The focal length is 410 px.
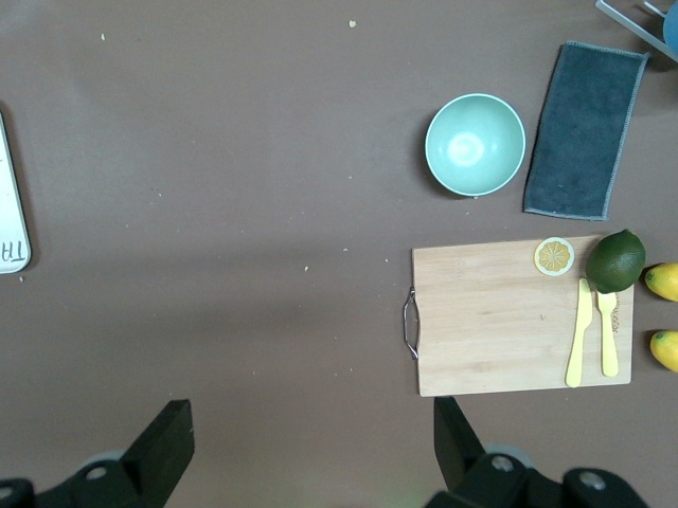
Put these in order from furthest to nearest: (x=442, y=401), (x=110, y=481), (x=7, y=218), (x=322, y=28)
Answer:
(x=7, y=218), (x=322, y=28), (x=442, y=401), (x=110, y=481)

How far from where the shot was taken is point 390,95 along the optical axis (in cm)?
58.6

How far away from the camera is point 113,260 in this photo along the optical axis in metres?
0.633

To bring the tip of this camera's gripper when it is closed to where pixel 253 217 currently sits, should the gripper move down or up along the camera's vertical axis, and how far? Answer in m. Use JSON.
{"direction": "up", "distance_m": 0.117}

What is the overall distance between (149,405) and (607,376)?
73.2 cm

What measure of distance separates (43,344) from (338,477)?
52.9 centimetres

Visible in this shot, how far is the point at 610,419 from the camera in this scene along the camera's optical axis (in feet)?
2.140

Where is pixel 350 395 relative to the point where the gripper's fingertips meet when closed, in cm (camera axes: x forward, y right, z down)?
(49.6, 2.5, 16.5)

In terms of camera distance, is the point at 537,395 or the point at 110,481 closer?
the point at 110,481

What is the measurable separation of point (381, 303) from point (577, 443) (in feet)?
1.306

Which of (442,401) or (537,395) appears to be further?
(537,395)

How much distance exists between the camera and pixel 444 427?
0.431 ft

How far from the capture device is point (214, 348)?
2.138 feet

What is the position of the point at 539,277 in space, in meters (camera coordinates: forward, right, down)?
(0.609, 0.296, 0.033)

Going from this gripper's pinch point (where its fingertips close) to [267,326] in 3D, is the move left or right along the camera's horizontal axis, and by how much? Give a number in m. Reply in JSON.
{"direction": "left", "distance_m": 0.105}

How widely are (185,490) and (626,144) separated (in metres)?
0.889

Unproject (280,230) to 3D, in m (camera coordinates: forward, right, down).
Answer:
(0.620, -0.092, -0.038)

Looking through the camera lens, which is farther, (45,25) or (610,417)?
(610,417)

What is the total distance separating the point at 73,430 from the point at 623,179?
956mm

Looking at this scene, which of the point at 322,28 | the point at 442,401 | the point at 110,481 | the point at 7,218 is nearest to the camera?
the point at 110,481

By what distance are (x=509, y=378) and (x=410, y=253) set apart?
0.250 m

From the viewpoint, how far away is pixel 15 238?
62.6cm

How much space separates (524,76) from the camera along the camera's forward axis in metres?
0.579

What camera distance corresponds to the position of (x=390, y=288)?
0.631 m

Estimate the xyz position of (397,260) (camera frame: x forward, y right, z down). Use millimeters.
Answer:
(624, 86, 8)

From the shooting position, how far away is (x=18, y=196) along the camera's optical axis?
24.33 inches

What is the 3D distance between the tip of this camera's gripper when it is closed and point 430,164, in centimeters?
44.9
